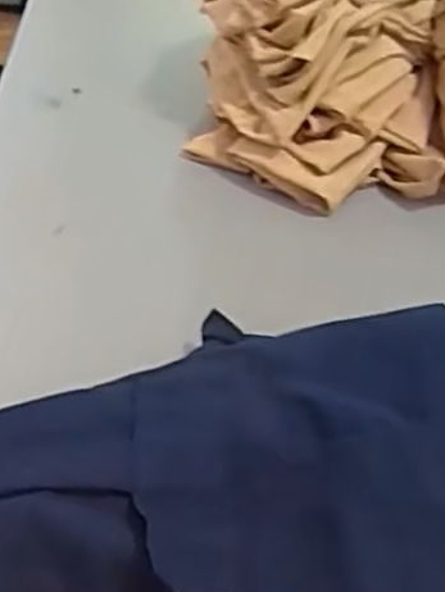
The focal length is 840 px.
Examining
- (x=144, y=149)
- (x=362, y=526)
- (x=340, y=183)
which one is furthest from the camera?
(x=144, y=149)

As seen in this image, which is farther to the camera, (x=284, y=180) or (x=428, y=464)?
(x=284, y=180)

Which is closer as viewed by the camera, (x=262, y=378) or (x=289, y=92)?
(x=262, y=378)

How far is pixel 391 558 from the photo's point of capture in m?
0.47

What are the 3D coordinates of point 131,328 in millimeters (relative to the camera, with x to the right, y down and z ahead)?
(-102, 36, 960)

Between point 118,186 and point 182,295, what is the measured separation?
0.499ft

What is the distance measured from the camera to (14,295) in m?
1.02

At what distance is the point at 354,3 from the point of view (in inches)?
34.91

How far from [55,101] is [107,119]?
6.7 cm

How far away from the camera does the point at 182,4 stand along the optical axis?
124.5 centimetres

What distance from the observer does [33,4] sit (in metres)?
1.38

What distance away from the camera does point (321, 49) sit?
86.4cm

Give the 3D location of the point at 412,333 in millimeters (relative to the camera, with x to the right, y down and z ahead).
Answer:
(135, 27, 585)

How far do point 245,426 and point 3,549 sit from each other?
164mm

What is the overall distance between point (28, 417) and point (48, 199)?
467 mm

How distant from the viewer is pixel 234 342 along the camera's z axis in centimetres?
65.3

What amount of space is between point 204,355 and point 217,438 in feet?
0.31

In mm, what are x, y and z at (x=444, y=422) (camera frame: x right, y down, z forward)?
(139, 79, 516)

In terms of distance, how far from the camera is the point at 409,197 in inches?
34.48

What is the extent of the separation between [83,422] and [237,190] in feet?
1.29

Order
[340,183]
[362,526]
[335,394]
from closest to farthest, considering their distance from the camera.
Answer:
1. [362,526]
2. [335,394]
3. [340,183]

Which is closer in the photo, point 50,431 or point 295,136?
point 50,431

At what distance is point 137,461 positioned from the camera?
552 millimetres
